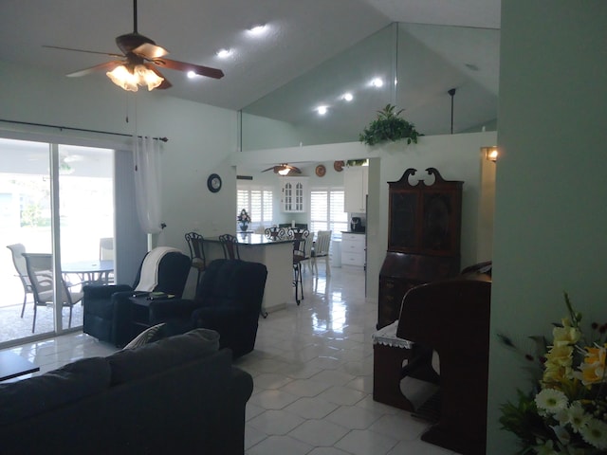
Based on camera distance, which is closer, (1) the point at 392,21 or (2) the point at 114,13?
(2) the point at 114,13

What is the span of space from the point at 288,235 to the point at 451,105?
12.1 feet

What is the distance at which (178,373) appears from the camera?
1978mm

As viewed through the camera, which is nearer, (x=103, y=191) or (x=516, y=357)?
(x=516, y=357)

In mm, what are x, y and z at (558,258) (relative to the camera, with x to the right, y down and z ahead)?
(1035, 125, 1771)

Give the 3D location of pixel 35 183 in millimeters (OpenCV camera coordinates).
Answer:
(-2979, -490, 4844)

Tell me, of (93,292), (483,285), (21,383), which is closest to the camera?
(21,383)

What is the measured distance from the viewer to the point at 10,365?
2.71 meters

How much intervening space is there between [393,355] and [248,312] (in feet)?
4.88

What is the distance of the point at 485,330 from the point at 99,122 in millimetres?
4844

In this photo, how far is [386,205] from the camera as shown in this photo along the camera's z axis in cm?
595

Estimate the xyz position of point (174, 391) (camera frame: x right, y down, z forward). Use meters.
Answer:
(-0.58, 0.73, 1.95)

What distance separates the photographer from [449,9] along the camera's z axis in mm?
4668

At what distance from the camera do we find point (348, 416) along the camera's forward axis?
3.11 m

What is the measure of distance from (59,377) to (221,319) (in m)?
2.21

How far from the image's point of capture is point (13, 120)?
4527 mm

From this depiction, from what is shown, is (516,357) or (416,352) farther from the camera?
(416,352)

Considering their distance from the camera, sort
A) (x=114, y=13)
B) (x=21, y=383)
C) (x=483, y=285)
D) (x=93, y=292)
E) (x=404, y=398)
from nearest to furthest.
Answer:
1. (x=21, y=383)
2. (x=483, y=285)
3. (x=404, y=398)
4. (x=114, y=13)
5. (x=93, y=292)

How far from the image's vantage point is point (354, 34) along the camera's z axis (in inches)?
224

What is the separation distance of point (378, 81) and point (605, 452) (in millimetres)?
5293

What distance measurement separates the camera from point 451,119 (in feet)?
18.3

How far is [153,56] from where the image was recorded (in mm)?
2871

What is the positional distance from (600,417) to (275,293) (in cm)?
483
